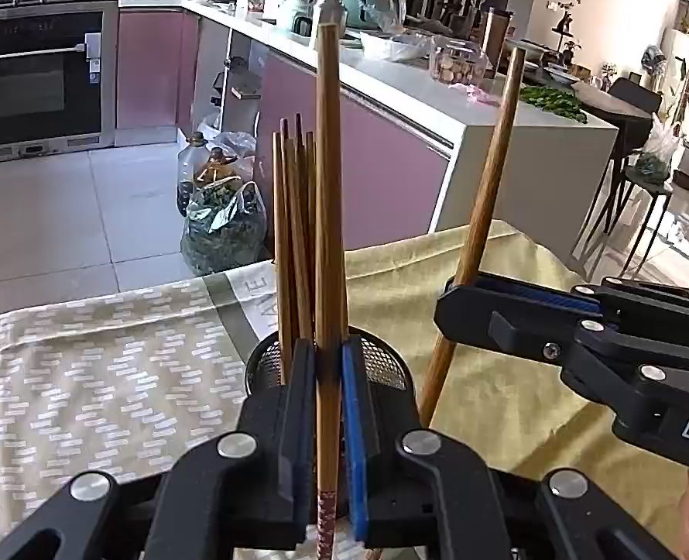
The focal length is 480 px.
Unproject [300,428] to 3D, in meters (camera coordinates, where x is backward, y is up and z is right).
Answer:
(-0.088, -0.029, -0.008)

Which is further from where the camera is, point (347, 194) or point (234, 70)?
point (234, 70)

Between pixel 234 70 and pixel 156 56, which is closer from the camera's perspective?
pixel 234 70

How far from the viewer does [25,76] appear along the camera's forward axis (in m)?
1.74

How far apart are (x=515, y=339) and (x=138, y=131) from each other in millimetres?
2540

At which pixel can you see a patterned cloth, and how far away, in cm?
[28, 408], 28.0 cm

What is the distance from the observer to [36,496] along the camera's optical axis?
0.763ft

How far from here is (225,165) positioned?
5.341 ft

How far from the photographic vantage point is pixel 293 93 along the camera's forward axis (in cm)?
123.0

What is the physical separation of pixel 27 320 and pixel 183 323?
13.7cm

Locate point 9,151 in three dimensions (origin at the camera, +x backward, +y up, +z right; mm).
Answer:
(-1908, 606, -1688)

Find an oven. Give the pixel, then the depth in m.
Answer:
(31,87), 1.794 m

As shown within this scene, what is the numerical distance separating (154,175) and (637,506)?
2213 millimetres

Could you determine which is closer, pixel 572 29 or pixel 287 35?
pixel 287 35

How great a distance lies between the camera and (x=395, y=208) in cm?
94.4

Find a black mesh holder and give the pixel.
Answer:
[386,355]

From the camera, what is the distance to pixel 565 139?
3.009 feet

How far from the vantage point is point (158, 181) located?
203.0 centimetres

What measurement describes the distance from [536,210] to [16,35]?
2.24m

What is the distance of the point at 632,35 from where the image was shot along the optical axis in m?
4.70
